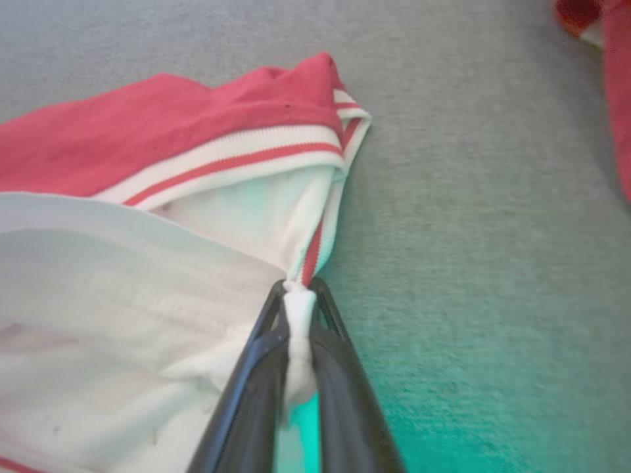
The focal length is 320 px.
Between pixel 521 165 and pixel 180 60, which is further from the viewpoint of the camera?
pixel 180 60

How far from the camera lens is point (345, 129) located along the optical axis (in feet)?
0.399

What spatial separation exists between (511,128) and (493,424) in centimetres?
9.8

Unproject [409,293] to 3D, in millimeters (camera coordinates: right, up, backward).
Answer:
(28, -17, -99)

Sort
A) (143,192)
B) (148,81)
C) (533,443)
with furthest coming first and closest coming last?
(148,81) > (143,192) > (533,443)

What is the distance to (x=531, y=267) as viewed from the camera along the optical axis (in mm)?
100

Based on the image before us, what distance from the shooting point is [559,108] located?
12.5cm

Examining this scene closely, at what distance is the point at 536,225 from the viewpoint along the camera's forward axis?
0.105 metres

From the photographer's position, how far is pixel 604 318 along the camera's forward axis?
0.093 metres

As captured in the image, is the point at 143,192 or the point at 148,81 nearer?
the point at 143,192

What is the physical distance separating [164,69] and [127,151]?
50mm

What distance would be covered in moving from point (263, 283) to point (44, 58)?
0.179 metres

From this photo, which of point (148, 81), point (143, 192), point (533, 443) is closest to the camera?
point (533, 443)

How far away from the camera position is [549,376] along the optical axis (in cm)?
8.8

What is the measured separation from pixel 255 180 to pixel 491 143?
0.274 feet

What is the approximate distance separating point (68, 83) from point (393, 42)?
0.152m

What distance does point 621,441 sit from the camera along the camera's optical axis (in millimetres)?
80

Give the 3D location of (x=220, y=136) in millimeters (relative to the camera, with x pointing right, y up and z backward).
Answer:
(-33, 34, -113)

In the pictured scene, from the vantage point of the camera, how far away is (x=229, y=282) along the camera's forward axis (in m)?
0.104

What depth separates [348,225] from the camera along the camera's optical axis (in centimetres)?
10.9

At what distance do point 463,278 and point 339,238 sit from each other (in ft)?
0.129

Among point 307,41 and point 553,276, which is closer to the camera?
point 553,276

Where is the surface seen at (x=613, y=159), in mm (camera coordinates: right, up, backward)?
(100, 26, -113)
